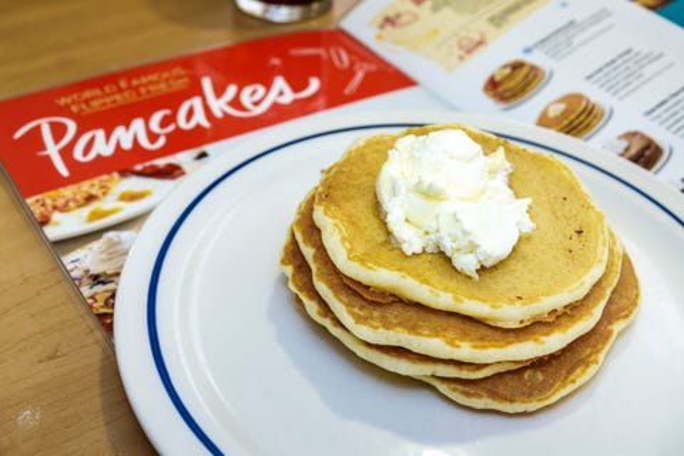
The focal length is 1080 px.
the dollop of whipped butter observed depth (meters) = 0.421
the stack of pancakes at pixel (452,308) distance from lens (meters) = 0.402
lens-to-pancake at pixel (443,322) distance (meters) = 0.405
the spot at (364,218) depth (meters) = 0.436
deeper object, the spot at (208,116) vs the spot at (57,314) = spot at (208,116)
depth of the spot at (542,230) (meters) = 0.438
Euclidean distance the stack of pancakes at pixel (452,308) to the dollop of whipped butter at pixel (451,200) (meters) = 0.045
